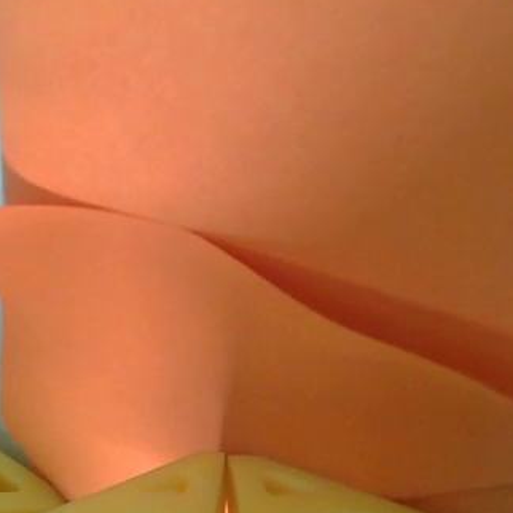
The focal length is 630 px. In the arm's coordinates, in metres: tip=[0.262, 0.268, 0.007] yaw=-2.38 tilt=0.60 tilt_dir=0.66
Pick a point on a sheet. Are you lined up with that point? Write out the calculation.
Sheet: pixel (356, 62)
Going straight down, the gripper lands at: (232, 480)
Gap right in the image: about 0.017 m
Gap up in the image: about 0.061 m
Image right, in the arm's axes = (cos(yaw), sin(yaw)) = (cos(-2.38), sin(-2.38)) = (-0.724, -0.690)
Image up, in the arm's axes = (-sin(yaw), cos(yaw)) = (0.690, -0.724)
Move = gap right * image right + gap up * image up = 0.017 * (-0.724, -0.690) + 0.061 * (0.690, -0.724) = (0.030, -0.056) m
Target = tip + move = (0.262, 0.268) + (0.030, -0.056) = (0.292, 0.212) m
Distance to move = sqrt(0.030^2 + (-0.056)^2) = 0.064 m
Lined up (within 0.02 m)? 0.064 >= 0.02, so no
